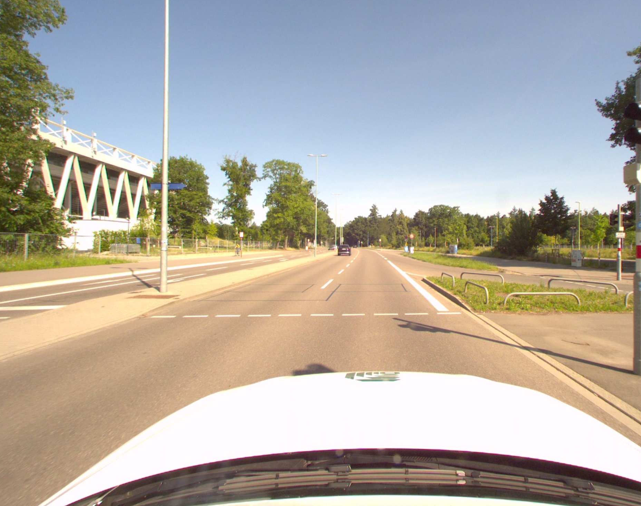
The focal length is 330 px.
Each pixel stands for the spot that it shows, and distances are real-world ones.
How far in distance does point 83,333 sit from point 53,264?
19.8 m

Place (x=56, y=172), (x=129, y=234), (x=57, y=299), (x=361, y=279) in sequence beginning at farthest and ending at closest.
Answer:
(x=56, y=172)
(x=129, y=234)
(x=361, y=279)
(x=57, y=299)

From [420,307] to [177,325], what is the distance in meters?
5.30

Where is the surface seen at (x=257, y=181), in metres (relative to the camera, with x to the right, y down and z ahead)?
(-13.68, -16.22, 78.77)

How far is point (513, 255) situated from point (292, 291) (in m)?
26.9

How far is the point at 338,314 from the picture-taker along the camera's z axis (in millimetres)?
7519

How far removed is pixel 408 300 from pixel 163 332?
5.76 m

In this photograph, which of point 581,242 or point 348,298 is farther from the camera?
point 581,242

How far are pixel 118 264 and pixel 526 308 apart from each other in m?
27.7

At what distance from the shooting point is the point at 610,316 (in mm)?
6259

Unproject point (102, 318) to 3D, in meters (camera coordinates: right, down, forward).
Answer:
(-4.56, 1.37, 7.95)

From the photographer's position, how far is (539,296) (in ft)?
27.7

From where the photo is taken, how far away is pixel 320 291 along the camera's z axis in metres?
11.4

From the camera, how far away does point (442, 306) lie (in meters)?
7.91

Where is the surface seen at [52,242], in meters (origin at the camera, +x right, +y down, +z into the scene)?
(-20.12, -0.80, 28.96)

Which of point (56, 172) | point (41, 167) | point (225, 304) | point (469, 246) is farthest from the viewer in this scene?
point (56, 172)

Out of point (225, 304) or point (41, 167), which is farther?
point (41, 167)

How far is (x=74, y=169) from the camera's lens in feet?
279

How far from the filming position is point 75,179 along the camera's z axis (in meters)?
85.5

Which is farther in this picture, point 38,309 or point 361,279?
point 361,279

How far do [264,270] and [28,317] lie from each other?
11.7m

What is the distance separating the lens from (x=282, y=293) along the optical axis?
11.2 meters

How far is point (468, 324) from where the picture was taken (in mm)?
6177
